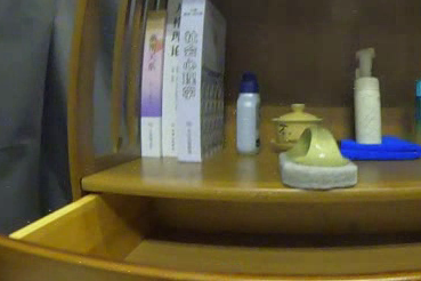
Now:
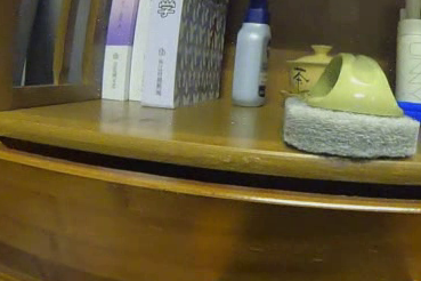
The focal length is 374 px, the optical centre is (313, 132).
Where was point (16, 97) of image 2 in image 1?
[96, 163]
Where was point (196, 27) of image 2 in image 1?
[208, 101]
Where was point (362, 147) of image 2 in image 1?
[325, 184]
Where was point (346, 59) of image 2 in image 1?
[313, 132]
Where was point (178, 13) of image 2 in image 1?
[198, 96]
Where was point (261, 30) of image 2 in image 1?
[253, 98]
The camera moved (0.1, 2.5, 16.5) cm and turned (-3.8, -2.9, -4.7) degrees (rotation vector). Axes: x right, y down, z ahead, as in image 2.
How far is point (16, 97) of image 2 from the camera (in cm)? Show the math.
In image 1: (96, 163)
Lens distortion: too large to triangulate
Depth by eye ~ 21.9 cm
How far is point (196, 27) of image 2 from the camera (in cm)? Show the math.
In image 1: (208, 101)
Lens distortion: too large to triangulate
Depth by eye ~ 36.3 cm
